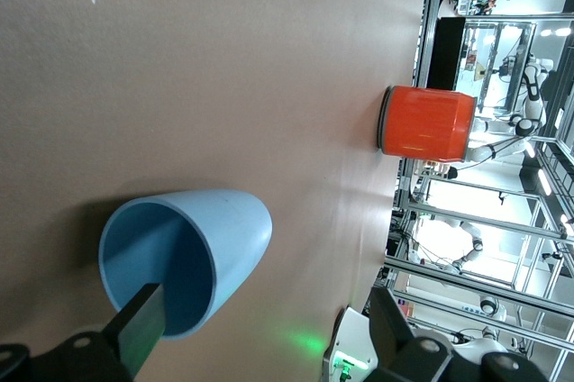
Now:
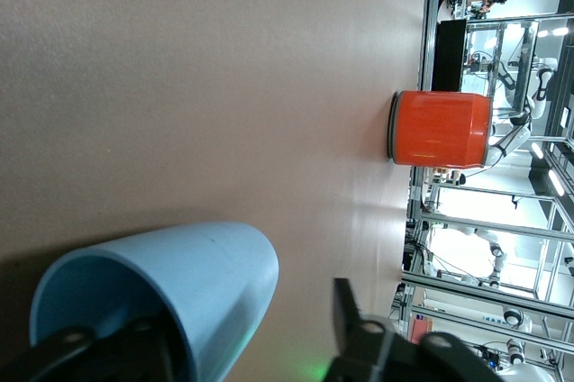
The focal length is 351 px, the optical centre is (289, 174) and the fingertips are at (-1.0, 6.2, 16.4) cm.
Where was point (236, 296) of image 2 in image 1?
[244, 240]
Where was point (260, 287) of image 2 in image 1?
[258, 238]
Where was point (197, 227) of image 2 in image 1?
[214, 191]
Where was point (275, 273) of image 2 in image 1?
[269, 233]
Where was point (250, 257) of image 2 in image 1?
[252, 215]
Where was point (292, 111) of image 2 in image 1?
[290, 102]
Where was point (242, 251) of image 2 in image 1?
[247, 210]
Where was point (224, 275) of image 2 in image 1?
[236, 224]
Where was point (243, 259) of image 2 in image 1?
[248, 216]
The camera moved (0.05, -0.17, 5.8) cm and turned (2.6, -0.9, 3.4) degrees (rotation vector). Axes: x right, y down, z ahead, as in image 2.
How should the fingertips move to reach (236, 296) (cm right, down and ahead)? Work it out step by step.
Same point in image 1: (244, 240)
Lens distortion: small
Without the rotation = (244, 240) rotated by (-2.6, 0.9, -3.4) degrees = (254, 259)
Shift in y = 259 − 296 = -37 px
Pixels from centre = 259 − 174 = 85 px
Depth = (focal length × move down − pixels from centre × move ahead) / shift = (351 × (-0.17) − 85 × 5.8) / (-37) = (-59.67 − 493) / (-37) = -552.67 / (-37) = 14.9 cm
Right of the camera = (x − centre x) × depth / focal length = (236 − 289) × 14.9 / 351 = -2.2 cm
Down from the camera = (y − centre y) × depth / focal length = (296 − 174) × 14.9 / 351 = 5.2 cm
From the fingertips = (right, down, depth) − fingertips = (-2.2, 5.2, 14.9) − (-1.0, 6.2, 16.4) = (-1.2, -1.0, -1.5) cm
Between the fingers? maybe
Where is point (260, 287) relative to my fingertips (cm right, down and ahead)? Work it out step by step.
Same point in image 1: (258, 238)
Lens distortion: small
Without the rotation = (258, 238) rotated by (-2.6, 0.9, -3.4) degrees = (268, 256)
Shift in y = 256 − 287 = -31 px
Pixels from centre = 256 − 174 = 82 px
Depth = (focal length × move down − pixels from centre × move ahead) / shift = (351 × (-0.17) − 82 × 5.8) / (-31) = (-59.67 − 475.6) / (-31) = -535.27 / (-31) = 17.3 cm
Right of the camera = (x − centre x) × depth / focal length = (260 − 289) × 17.3 / 351 = -1.4 cm
Down from the camera = (y − centre y) × depth / focal length = (287 − 174) × 17.3 / 351 = 5.6 cm
From the fingertips = (right, down, depth) − fingertips = (-1.4, 5.6, 17.3) − (-1.0, 6.2, 16.4) = (-0.4, -0.6, 0.9) cm
Between the fingers? maybe
